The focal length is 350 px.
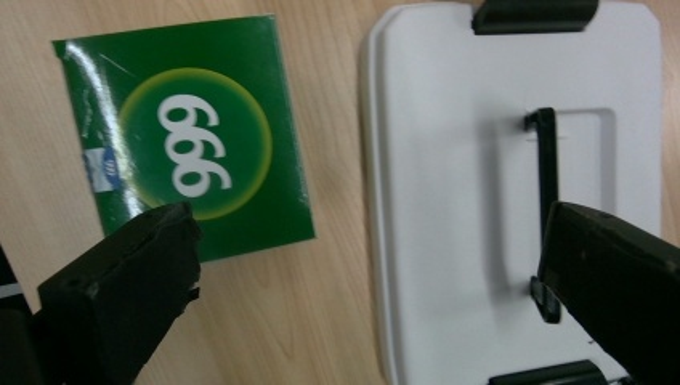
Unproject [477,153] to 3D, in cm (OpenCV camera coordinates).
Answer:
(7.6, -2.2, 19.3)

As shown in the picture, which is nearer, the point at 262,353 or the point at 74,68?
the point at 74,68

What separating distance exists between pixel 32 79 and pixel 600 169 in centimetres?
32.8

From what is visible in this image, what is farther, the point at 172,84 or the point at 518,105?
the point at 518,105

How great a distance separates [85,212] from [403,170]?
0.576 feet

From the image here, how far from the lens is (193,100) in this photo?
0.123 m

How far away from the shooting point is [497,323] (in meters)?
0.206

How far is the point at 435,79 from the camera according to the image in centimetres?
18.6

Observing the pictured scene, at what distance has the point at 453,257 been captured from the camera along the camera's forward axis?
19.7cm

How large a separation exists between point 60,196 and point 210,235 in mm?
122

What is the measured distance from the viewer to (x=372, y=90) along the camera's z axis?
0.191 meters

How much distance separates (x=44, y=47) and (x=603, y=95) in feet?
1.020

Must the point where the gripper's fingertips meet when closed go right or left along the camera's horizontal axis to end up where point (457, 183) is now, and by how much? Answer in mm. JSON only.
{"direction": "right", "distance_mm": 57}

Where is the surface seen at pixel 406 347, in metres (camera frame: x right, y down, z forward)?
(0.039, 0.089, 0.200)

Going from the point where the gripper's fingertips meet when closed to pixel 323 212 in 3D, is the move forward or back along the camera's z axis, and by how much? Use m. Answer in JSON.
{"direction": "forward", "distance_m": 0.097}

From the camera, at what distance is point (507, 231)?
0.201 metres

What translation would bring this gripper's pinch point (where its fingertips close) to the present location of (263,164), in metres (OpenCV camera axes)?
(-0.037, -0.017, 0.016)

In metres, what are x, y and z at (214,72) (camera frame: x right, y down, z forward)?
(-0.044, -0.042, 0.123)

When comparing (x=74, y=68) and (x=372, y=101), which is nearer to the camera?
(x=74, y=68)

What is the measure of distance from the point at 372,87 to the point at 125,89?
4.67 inches

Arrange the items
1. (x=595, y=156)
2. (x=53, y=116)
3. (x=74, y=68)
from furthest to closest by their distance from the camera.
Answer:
(x=595, y=156), (x=53, y=116), (x=74, y=68)

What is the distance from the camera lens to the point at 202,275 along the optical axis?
7.95 inches

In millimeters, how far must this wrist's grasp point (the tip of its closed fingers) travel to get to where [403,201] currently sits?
82

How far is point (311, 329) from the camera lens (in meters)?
0.214

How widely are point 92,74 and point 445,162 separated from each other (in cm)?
16.1

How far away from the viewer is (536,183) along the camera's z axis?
0.202m

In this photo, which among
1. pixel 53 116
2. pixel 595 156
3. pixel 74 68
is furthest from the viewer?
pixel 595 156
